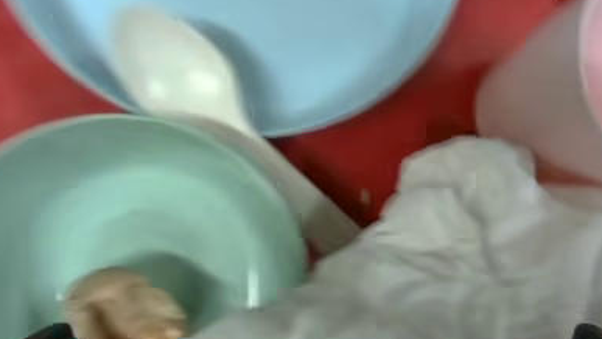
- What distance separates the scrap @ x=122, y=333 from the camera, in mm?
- It's roughly 176 millimetres from the lens.
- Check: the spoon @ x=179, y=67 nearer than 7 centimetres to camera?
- no
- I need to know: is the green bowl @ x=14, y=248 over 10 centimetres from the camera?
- yes
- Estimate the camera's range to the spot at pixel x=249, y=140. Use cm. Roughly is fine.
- Depth: 18 centimetres.
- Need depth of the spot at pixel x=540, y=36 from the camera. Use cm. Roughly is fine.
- Approximately 17 centimetres.
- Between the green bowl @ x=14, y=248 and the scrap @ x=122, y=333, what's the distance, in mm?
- Straight line: 48 millimetres.
